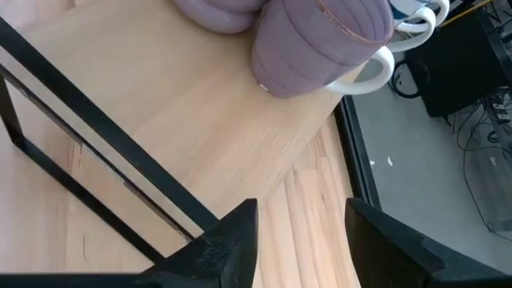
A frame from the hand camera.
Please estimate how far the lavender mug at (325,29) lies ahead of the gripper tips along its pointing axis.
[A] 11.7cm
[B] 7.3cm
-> [A] 11.7cm
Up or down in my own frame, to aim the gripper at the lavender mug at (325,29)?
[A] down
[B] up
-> [B] up
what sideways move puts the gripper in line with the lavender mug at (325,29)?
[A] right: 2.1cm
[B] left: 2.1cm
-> [A] right: 2.1cm
